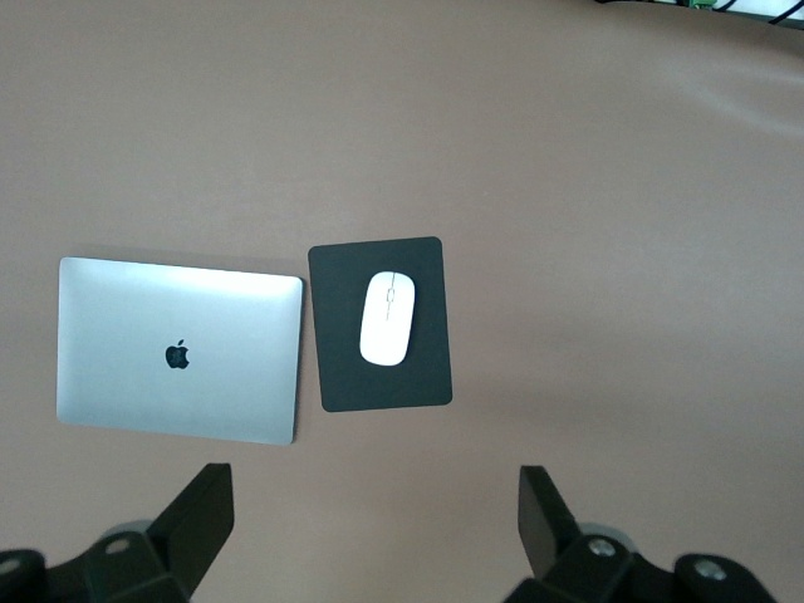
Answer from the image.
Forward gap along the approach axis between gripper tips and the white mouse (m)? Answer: Approx. 0.425 m.
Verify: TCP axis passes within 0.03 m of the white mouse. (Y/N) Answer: N
